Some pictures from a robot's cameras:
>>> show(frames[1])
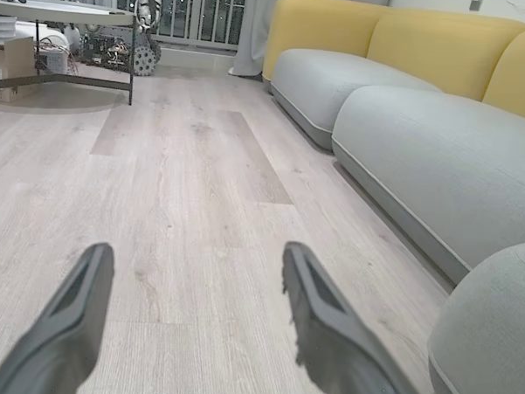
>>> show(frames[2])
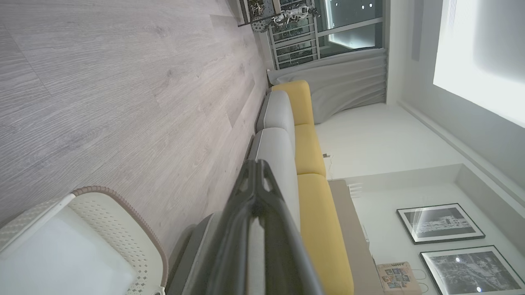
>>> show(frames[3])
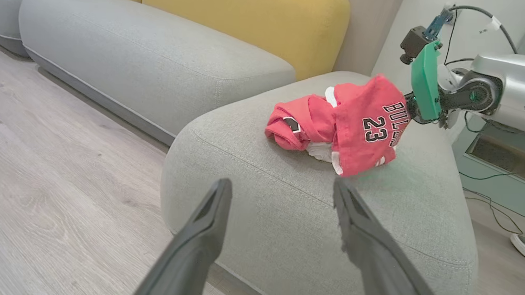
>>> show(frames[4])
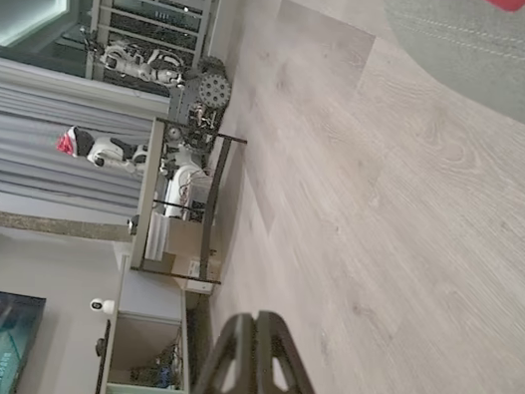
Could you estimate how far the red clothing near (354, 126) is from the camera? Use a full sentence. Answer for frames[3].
Along the camera's viewing axis, the red clothing near (354, 126) is 1.2 feet out.

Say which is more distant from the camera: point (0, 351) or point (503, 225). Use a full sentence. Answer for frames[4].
Of point (0, 351) and point (503, 225), the more distant from the viewpoint is point (0, 351).

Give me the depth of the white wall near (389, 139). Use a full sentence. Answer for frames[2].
Looking through the camera, the white wall near (389, 139) is about 9.4 feet away.

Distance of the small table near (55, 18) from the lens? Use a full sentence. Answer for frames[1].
The small table near (55, 18) appears at a camera distance of 5.8 feet.

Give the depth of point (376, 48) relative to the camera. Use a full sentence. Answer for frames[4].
Measured from the camera, point (376, 48) is 4.1 feet away.

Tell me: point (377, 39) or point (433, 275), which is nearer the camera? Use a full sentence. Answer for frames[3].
Of point (377, 39) and point (433, 275), the shallower in depth is point (433, 275).

